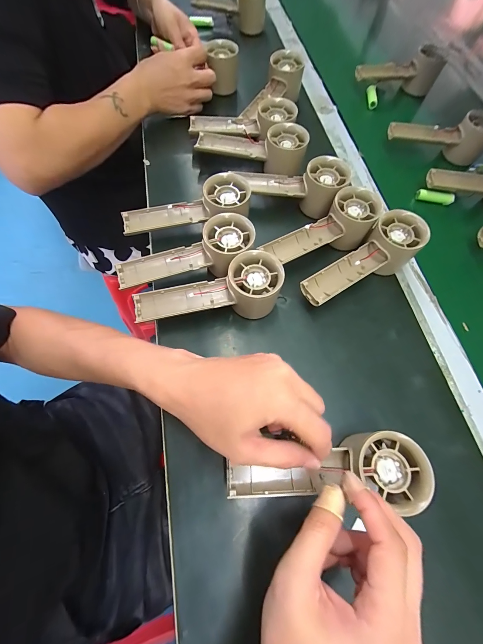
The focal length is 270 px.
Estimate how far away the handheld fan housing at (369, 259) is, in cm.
31.4
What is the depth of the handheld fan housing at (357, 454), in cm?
21.5
